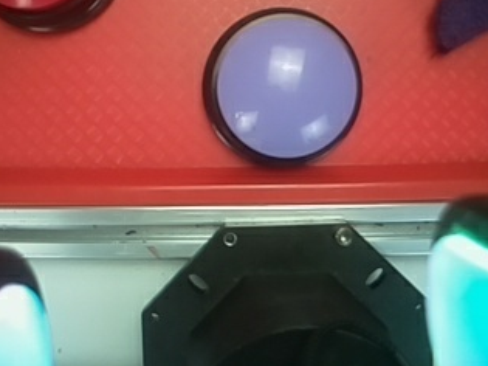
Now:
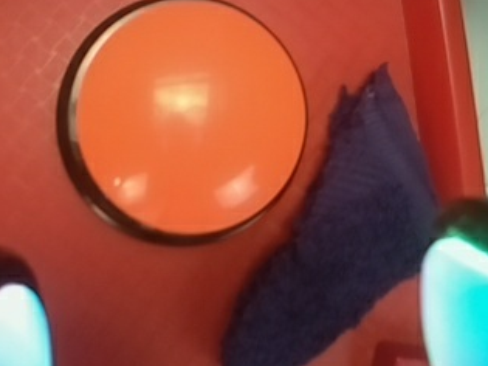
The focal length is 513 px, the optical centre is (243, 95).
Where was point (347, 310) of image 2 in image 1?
out of view
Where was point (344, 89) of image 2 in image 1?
out of view
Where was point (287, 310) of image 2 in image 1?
out of view
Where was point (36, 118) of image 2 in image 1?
out of view
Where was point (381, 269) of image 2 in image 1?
out of view
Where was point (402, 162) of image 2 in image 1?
out of view
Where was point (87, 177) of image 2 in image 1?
out of view
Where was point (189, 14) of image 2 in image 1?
out of view
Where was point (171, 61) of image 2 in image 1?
out of view
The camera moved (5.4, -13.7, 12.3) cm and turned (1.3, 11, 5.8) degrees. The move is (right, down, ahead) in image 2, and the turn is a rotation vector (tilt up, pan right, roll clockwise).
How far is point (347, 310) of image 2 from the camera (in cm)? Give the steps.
In image 1: out of view, so can't triangulate
Estimated depth ≈ 18.4 cm
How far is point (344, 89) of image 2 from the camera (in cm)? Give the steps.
In image 1: out of view, so can't triangulate
Estimated depth ≈ 20.4 cm
